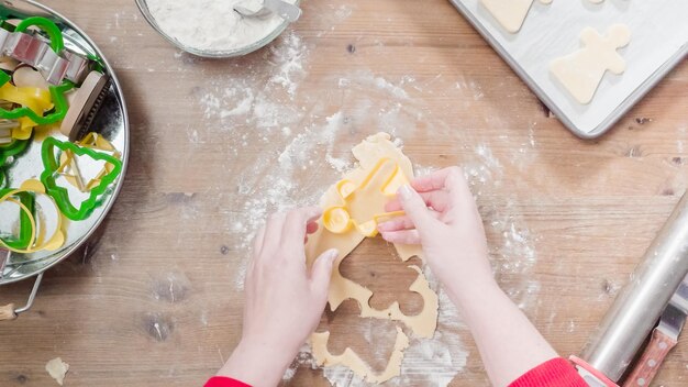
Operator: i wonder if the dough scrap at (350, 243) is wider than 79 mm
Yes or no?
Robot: yes
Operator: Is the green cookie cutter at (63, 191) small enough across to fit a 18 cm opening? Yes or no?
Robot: yes
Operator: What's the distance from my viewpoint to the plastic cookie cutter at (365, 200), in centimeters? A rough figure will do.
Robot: approx. 113 cm
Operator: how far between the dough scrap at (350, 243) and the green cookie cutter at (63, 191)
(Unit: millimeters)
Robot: approx. 330 mm
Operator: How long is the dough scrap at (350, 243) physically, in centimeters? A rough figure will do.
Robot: approx. 28 cm
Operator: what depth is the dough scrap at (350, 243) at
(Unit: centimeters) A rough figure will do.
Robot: approx. 113 cm
